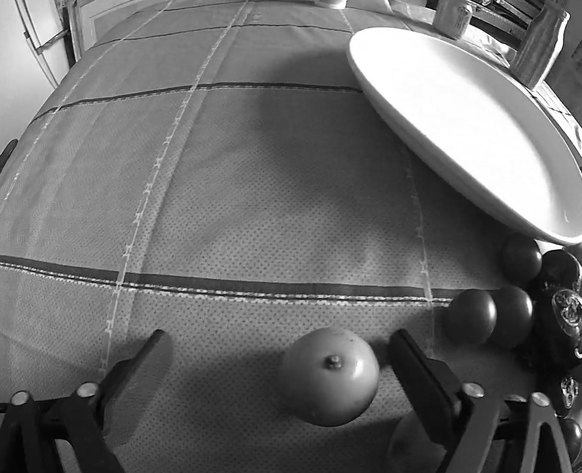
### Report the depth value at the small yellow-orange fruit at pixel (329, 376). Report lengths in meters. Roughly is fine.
0.08 metres

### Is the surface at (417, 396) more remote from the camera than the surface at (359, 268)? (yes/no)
no

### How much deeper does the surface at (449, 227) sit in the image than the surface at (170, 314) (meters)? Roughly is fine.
0.03 metres

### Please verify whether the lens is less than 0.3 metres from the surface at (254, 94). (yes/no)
yes

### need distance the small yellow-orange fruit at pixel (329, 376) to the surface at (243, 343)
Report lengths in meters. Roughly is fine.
0.05 metres

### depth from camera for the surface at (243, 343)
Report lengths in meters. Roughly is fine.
0.11 metres

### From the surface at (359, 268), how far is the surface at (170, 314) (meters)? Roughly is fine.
0.09 metres

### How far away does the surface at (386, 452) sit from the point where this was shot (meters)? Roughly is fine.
0.09 metres

